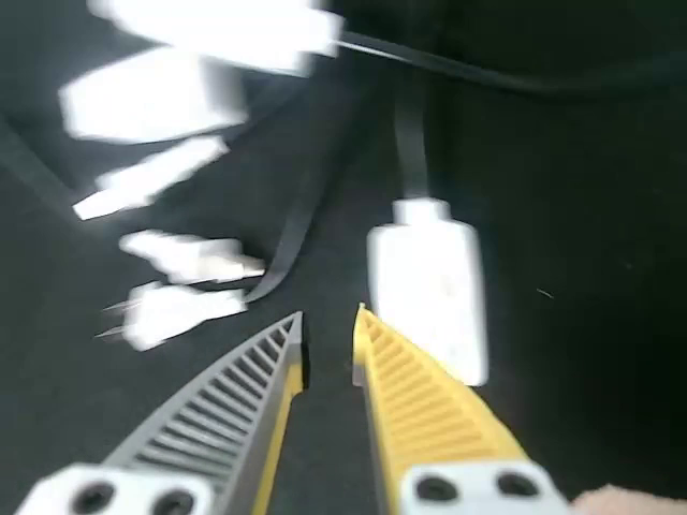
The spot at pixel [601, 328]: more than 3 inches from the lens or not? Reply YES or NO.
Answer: YES.
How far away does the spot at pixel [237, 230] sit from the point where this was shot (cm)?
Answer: 19.3 centimetres.
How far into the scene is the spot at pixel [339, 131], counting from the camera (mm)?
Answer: 178 millimetres.
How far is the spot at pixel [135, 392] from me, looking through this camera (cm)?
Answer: 21.1 centimetres.
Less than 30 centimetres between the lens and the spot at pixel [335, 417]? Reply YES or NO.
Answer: YES.
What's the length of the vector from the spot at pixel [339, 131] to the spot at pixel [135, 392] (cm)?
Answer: 14.0 centimetres.
